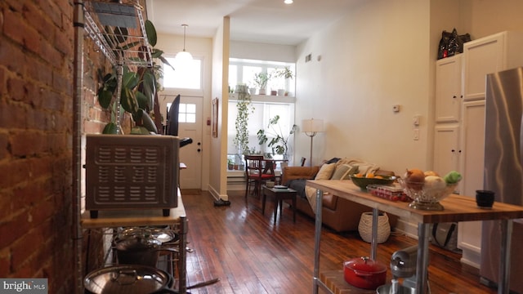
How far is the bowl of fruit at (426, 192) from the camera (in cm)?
141.1
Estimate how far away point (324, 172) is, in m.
5.219
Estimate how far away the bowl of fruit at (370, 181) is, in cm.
190.0
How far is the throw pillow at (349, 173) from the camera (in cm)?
466.0
